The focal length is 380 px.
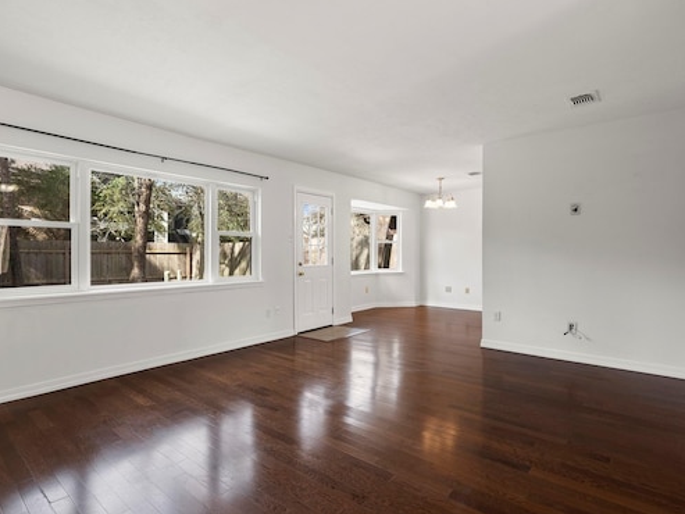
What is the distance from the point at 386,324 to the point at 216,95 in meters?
4.51

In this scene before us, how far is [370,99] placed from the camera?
134 inches

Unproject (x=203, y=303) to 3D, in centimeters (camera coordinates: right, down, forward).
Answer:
(-167, 56, 440)

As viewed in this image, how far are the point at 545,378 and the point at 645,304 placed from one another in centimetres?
131

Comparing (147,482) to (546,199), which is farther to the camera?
(546,199)

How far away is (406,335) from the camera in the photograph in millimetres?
5644

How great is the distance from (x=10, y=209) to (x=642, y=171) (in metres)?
5.92

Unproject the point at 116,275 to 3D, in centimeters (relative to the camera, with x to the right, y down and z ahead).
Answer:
(-235, 20, 375)

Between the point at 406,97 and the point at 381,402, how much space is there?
2.57m

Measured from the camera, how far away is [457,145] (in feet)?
16.2

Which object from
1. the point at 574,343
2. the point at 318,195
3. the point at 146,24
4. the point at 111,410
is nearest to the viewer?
the point at 146,24

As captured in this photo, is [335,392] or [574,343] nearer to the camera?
[335,392]

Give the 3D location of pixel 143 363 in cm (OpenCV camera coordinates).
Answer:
(-208, 111, 380)

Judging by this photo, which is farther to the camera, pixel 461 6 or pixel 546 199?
pixel 546 199

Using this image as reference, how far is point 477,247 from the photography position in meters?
8.17

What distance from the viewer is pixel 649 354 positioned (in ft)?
13.4

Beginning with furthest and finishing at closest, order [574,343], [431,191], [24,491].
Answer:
[431,191] → [574,343] → [24,491]

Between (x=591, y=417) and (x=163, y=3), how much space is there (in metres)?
3.89

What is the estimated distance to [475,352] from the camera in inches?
187

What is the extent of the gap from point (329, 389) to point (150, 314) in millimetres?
2082

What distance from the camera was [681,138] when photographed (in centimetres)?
398

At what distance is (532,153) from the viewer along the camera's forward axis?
4.68m

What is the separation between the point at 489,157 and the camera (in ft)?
16.3
